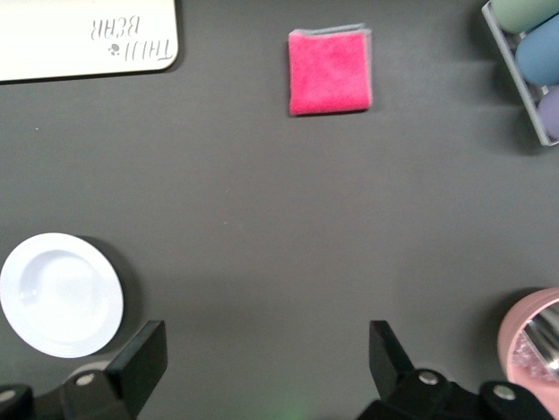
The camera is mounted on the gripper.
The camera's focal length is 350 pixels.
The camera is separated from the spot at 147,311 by 0.610 m.
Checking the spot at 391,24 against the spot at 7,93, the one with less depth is the spot at 391,24.
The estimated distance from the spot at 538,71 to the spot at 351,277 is 0.374 m.
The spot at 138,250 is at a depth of 0.595 m.
